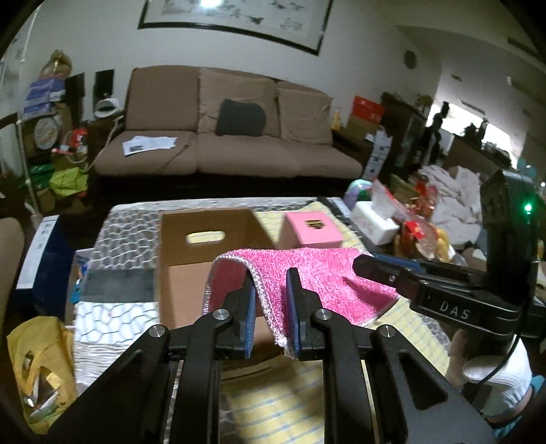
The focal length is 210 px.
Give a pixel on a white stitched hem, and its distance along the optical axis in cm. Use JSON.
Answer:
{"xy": [262, 296], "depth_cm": 10.3}

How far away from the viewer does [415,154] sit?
2587mm

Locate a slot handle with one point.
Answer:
[205, 239]

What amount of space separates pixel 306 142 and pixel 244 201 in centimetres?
119.3

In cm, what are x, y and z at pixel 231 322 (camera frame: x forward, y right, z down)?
(7.5, -1.6, 4.1)

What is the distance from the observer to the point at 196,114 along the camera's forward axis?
4.331ft

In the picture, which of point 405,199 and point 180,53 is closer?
point 405,199

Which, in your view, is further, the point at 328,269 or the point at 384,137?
the point at 384,137

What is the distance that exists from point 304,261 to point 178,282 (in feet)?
1.121

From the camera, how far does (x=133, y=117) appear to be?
1.174 meters

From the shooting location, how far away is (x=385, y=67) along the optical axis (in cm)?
187.7

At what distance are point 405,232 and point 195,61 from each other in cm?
181.6

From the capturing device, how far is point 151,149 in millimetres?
942

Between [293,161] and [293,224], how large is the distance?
3.136ft

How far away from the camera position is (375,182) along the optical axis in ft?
2.410

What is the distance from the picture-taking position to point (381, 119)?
81.99 inches

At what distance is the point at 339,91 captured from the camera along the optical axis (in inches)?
74.88

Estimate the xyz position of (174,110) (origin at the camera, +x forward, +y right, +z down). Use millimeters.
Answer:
(1260, -704, -790)

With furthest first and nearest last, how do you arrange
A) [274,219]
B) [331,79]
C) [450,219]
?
[331,79] → [450,219] → [274,219]
